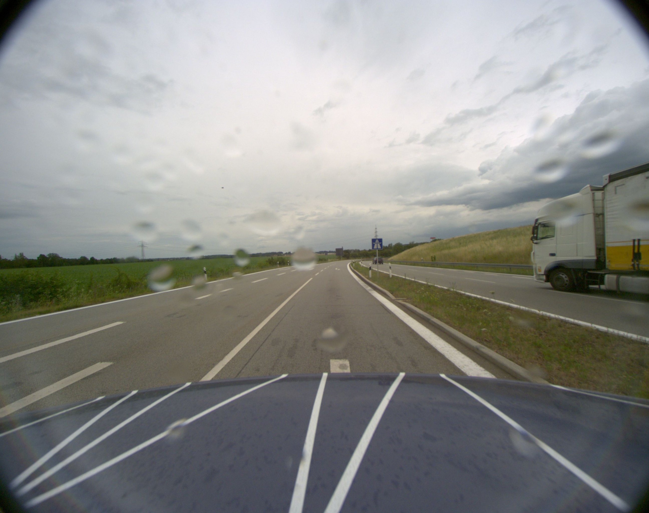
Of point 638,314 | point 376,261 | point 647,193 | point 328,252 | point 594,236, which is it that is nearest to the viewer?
point 638,314

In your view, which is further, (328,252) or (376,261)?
(328,252)

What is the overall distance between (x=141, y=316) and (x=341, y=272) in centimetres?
1819

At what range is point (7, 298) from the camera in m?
9.29

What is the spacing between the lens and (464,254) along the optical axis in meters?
34.4

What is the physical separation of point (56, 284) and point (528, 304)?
61.9 feet

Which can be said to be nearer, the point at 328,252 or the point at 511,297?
the point at 511,297

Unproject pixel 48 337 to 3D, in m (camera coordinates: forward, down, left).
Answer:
(5.22, 1.78, 6.35)

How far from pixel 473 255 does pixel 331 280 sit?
82.1 feet

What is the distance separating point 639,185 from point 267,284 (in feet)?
50.0

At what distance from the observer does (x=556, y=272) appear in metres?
9.32

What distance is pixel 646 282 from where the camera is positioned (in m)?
6.62

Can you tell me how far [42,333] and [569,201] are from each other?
17.2 meters

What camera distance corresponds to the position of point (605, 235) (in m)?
7.59

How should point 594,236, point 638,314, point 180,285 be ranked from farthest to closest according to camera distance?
point 180,285 > point 594,236 > point 638,314

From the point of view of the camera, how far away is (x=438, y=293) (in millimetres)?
8998

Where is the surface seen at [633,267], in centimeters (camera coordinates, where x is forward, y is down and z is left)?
(759, 28, -1023)

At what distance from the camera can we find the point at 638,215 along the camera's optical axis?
681 cm

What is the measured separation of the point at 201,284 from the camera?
1573 centimetres

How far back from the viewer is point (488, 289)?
10648 millimetres

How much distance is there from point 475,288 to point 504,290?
1102 millimetres

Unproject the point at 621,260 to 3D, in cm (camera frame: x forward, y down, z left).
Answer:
(714, 4, -928)

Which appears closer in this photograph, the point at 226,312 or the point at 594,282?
the point at 226,312
